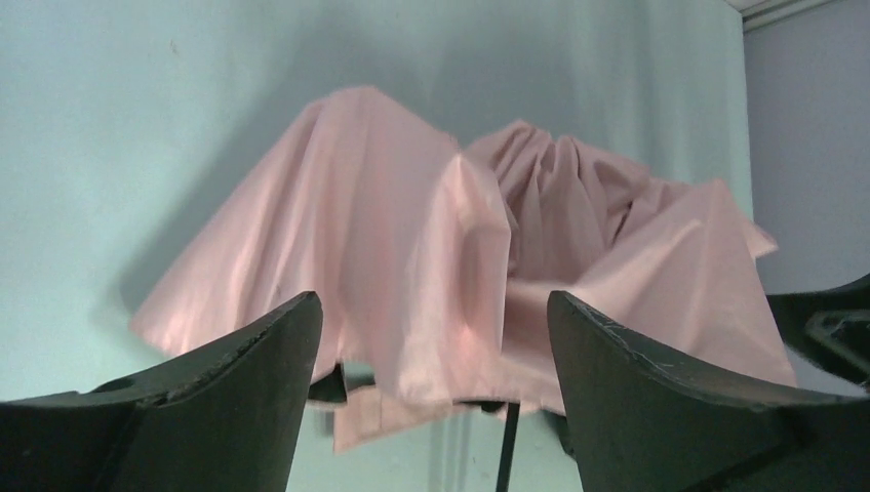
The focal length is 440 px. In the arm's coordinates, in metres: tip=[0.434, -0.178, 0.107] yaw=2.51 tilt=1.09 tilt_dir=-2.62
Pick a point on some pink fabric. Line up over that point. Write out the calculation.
Pink fabric: at (433, 235)
Going straight down, the gripper lands at: (316, 295)
Offset right in the image: about 0.032 m
Offset up in the image: about 0.028 m
Image right, in the arm's axes = (cos(yaw), sin(yaw)) = (cos(2.51), sin(2.51)) = (-0.807, 0.590)
Image up, in the arm's axes = (-sin(yaw), cos(yaw)) = (-0.590, -0.807)
Move = offset right * image right + offset up * image up = 0.032 * (-0.807, 0.590) + 0.028 * (-0.590, -0.807) = (-0.042, -0.004) m
Goal = tip + move = (0.434, -0.178) + (-0.042, -0.004) = (0.392, -0.182) m
Distance to move = sqrt((-0.042)^2 + (-0.004)^2) = 0.042 m
Already lined up (within 0.02 m)? 0.042 >= 0.02, so no
